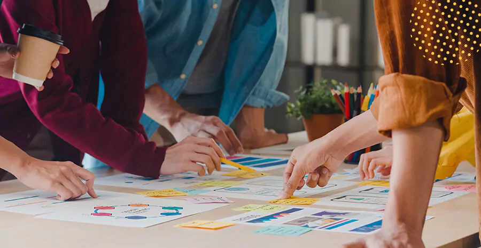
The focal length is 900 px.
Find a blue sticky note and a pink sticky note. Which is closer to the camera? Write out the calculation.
Blue sticky note: pixel (283, 230), depth ≈ 123.9 cm
Pink sticky note: pixel (208, 200), depth ≈ 146.2 cm
Depths: 123.9 < 146.2
Closer to the camera: blue sticky note
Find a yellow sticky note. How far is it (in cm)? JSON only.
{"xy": [206, 224], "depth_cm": 127.8}
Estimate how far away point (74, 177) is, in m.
1.508
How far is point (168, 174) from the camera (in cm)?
175.6
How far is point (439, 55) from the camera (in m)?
1.073
